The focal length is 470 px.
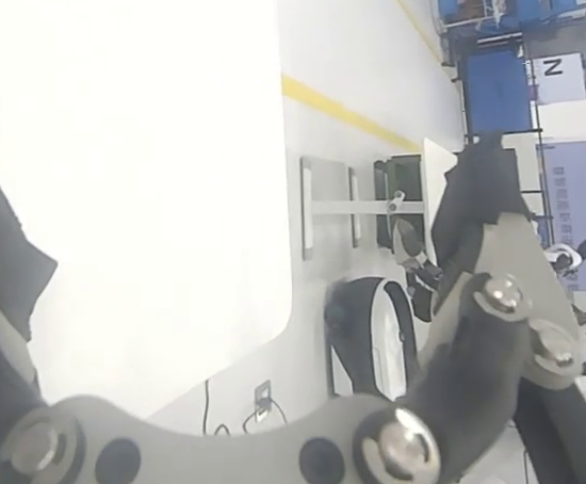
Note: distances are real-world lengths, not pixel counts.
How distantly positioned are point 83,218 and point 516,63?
6540mm

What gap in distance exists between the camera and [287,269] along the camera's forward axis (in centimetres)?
76.1

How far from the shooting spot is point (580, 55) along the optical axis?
5.877m

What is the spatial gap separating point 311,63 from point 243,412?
5.507ft

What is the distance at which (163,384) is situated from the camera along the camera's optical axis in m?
0.507

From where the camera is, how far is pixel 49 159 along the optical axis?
35.8 centimetres

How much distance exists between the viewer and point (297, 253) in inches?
94.60

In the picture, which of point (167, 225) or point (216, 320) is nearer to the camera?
point (167, 225)

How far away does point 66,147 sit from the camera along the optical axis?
1.223 feet

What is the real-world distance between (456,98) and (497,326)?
685.6 centimetres

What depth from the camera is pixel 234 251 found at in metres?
0.622

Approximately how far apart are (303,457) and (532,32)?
6648mm

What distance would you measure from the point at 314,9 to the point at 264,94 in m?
2.142

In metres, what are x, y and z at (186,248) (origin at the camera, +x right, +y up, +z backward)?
(-0.120, -0.002, -0.530)

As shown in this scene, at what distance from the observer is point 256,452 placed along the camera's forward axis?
6.9 cm

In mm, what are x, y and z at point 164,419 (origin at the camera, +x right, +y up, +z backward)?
(-403, -504, -1568)

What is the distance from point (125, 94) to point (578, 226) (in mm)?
6807

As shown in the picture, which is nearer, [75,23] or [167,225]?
[75,23]

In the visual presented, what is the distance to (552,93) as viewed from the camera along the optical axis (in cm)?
606.0

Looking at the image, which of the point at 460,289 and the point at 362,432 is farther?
the point at 460,289

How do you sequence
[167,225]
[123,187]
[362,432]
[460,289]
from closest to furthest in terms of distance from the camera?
[362,432] → [460,289] → [123,187] → [167,225]

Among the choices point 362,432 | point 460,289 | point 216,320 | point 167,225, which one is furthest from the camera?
point 216,320

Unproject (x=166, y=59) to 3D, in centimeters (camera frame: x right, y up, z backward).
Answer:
(-14.0, 20.2, -47.9)
